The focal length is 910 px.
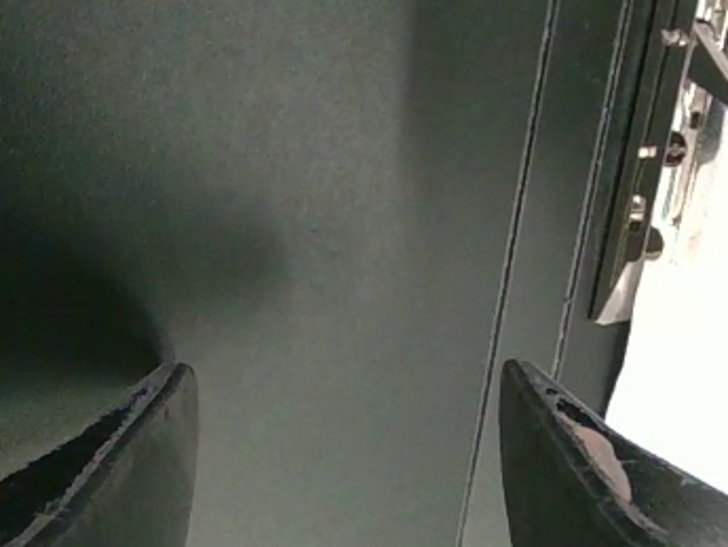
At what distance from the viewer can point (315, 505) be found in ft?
0.618

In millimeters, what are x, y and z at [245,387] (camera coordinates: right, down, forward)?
(-22, 21, 168)

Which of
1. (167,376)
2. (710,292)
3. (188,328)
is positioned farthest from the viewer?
(710,292)

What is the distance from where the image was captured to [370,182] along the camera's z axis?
0.166 meters

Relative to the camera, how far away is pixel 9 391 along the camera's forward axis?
0.469 ft

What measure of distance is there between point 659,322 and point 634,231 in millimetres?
33

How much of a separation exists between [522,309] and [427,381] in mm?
27

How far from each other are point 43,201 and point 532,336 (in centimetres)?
11.4

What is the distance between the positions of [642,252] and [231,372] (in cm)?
10.1

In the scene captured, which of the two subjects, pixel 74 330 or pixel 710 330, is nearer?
pixel 74 330

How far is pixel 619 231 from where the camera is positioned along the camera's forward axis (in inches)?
8.08

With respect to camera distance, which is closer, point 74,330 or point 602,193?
point 74,330

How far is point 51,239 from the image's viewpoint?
0.452ft

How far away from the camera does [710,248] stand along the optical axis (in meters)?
0.229

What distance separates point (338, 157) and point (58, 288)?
5.2cm

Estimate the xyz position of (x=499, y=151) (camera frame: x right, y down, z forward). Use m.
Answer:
(0.027, -0.024, 0.180)

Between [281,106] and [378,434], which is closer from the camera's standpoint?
[281,106]

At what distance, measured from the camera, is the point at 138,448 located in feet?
0.351

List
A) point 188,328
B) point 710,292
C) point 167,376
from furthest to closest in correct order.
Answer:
point 710,292 > point 188,328 > point 167,376

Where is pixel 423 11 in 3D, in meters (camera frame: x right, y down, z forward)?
(0.010, -0.046, 0.159)

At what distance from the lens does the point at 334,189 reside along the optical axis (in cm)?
16.2

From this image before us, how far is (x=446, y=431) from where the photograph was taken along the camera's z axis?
202mm
